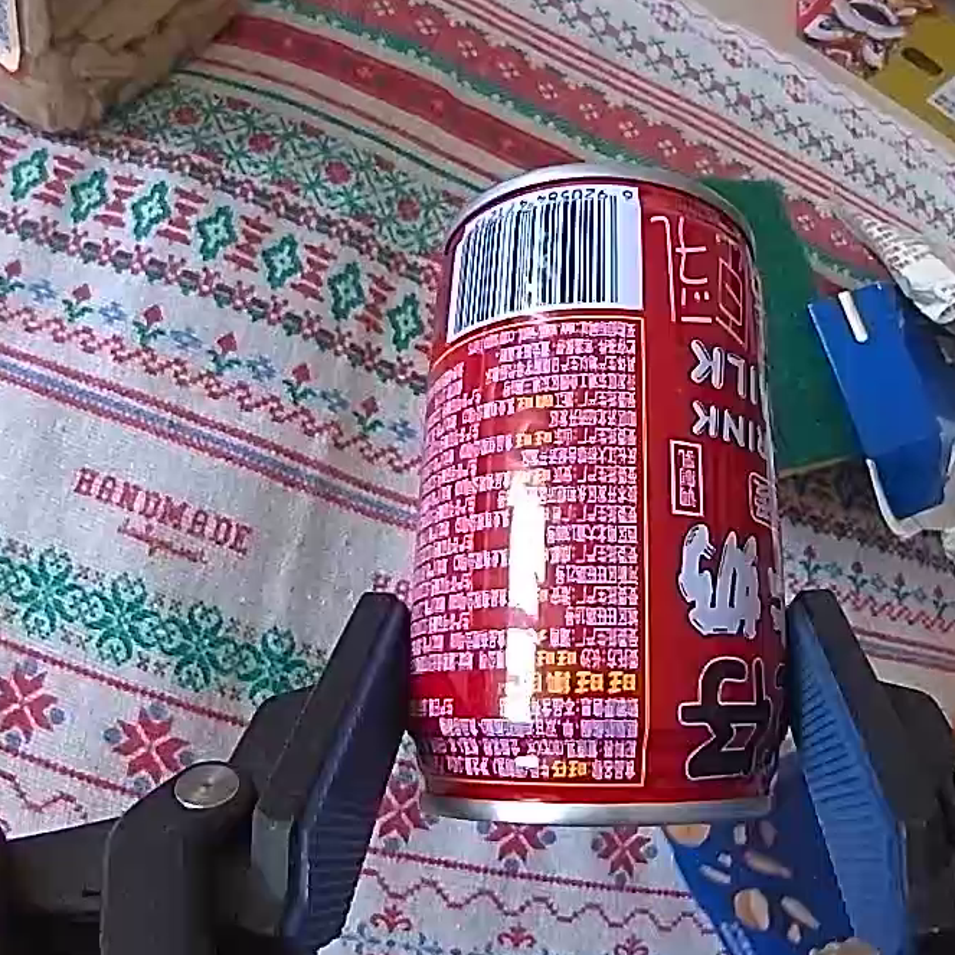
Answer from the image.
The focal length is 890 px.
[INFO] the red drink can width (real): 0.043 metres.
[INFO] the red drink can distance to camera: 0.096 metres.
